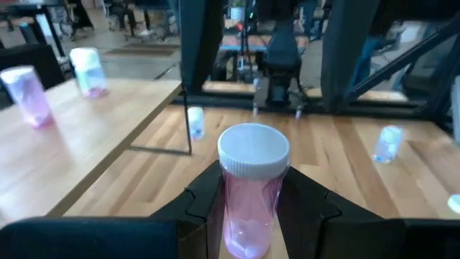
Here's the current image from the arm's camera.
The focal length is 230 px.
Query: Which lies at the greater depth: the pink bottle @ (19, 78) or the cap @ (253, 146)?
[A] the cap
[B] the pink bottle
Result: [B]
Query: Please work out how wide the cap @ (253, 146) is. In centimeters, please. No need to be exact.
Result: 3 cm.
